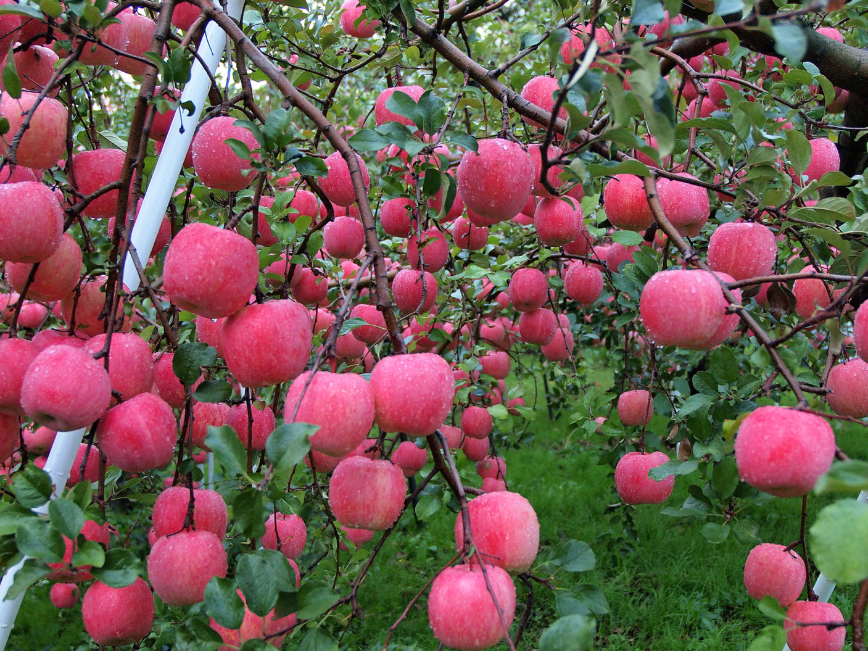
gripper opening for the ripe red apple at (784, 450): 8.8 cm
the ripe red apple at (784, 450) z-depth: 63.3 cm
